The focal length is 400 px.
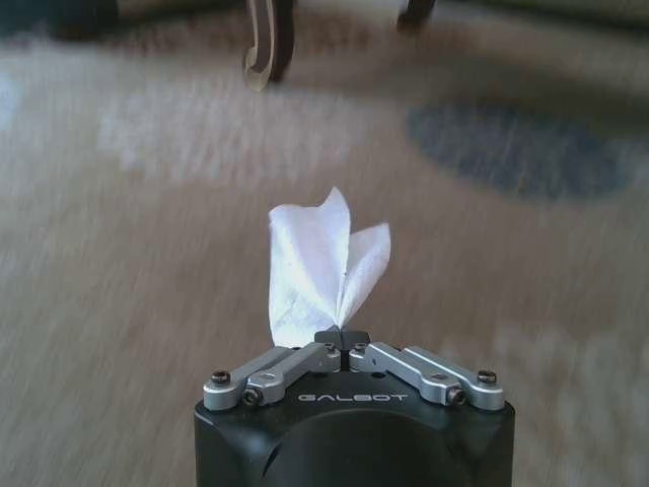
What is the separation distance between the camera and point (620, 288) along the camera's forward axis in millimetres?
440

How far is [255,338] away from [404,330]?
14.3 centimetres

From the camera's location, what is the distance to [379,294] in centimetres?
41.3

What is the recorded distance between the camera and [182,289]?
1.376 ft

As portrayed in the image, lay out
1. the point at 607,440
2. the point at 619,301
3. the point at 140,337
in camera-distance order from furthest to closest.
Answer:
the point at 619,301 > the point at 140,337 > the point at 607,440

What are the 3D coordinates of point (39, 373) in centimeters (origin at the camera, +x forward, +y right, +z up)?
(35.2, -25.2, -11.5)

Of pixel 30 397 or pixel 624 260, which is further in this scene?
pixel 624 260

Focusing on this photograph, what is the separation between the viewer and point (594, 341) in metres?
0.387

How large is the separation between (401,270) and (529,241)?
0.593ft

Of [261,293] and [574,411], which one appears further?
[261,293]

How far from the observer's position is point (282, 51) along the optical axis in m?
0.780

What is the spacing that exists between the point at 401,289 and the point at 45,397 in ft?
1.126

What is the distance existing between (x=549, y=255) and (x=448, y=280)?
0.143 m

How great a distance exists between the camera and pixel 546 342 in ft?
1.258

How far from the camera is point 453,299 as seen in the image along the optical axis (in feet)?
1.364

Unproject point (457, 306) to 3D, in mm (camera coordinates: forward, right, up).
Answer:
(409, 143, -64)

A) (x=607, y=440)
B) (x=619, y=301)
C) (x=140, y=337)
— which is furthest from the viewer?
(x=619, y=301)

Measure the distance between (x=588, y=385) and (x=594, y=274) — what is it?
15.8 cm

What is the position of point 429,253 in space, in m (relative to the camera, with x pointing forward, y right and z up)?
(0.468, 0.129, -0.009)

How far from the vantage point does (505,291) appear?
42.8 cm

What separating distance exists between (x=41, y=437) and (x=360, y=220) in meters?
0.384

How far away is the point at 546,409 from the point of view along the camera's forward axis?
0.333 meters

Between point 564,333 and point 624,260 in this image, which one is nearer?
point 564,333
